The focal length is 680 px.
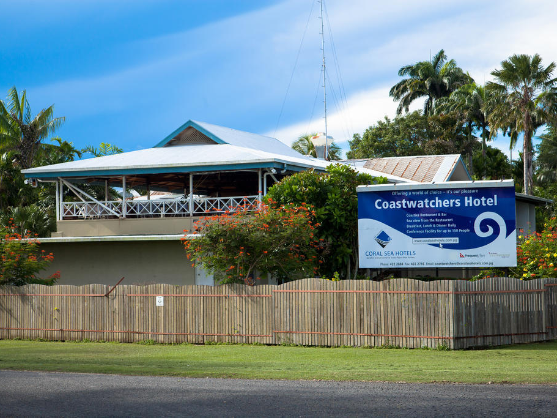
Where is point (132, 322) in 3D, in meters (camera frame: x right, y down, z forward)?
(-4.13, 3.21, 19.23)

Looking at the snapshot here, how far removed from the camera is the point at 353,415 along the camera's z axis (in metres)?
8.11

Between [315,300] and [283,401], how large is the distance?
8.46 m

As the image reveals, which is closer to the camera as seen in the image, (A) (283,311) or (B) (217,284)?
(A) (283,311)

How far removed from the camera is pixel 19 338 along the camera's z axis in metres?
20.6

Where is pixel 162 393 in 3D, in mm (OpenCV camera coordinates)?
(-1659, 2650, 9777)

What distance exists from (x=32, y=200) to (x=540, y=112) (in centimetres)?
2760

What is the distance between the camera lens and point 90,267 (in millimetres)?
24872

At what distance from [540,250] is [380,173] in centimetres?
1055

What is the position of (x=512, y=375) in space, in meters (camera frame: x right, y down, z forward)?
(3.92, 2.79, 11.50)

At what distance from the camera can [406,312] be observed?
649 inches

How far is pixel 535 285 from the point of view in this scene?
17691mm

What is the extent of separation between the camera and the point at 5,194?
34429 mm

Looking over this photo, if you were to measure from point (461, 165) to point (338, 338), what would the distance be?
16.8 metres

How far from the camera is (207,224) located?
18.8 metres

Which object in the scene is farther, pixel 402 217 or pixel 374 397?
pixel 402 217

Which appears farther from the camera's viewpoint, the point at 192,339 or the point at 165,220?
the point at 165,220

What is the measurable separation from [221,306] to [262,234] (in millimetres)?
2248

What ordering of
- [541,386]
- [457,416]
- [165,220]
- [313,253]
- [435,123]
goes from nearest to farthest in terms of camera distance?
[457,416]
[541,386]
[313,253]
[165,220]
[435,123]

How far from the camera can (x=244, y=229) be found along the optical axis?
18.4 m

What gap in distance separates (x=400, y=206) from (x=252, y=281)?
15.1 ft

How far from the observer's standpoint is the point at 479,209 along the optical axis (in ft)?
60.0

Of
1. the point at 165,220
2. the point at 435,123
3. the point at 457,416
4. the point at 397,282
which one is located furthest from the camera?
the point at 435,123
